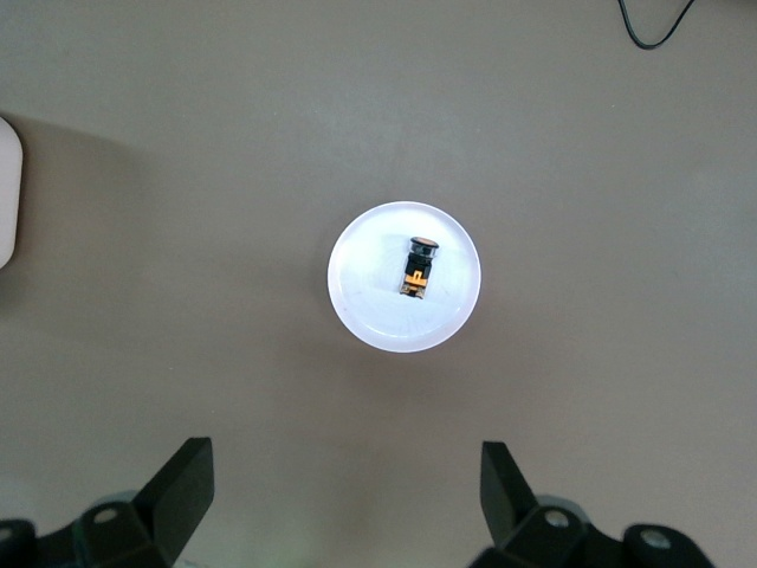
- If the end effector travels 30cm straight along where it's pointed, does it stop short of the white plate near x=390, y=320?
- Yes.
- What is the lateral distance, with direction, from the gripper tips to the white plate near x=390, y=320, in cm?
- Right 2.7cm.
